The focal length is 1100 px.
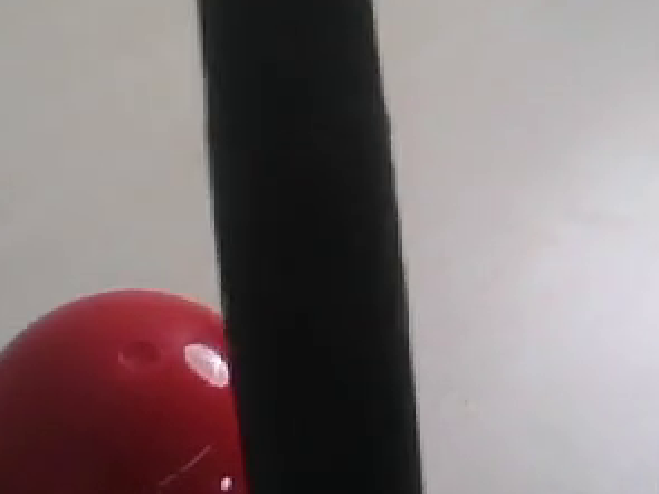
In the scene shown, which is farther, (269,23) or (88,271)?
(88,271)

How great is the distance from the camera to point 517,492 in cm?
37.0

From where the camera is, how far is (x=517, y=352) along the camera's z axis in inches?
16.43

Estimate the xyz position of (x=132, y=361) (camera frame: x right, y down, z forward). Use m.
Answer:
(-0.051, 0.029, 0.283)

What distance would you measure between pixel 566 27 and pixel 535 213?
0.168 m

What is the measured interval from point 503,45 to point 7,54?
252 millimetres

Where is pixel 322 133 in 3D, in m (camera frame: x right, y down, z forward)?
(0.000, -0.008, 0.080)

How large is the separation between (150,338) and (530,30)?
372 mm

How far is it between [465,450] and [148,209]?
157mm

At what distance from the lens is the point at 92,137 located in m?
0.464

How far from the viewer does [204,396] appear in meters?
0.287

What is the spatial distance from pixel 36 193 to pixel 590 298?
22.5 cm

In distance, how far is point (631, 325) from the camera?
439 mm

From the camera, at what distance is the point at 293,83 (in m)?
0.080

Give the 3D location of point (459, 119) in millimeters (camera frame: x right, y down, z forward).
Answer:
(62, -61, 521)

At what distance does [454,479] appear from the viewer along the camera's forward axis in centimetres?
36.9

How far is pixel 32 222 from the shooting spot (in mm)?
421

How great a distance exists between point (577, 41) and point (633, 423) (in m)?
0.262

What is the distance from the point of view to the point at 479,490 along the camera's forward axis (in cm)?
36.8
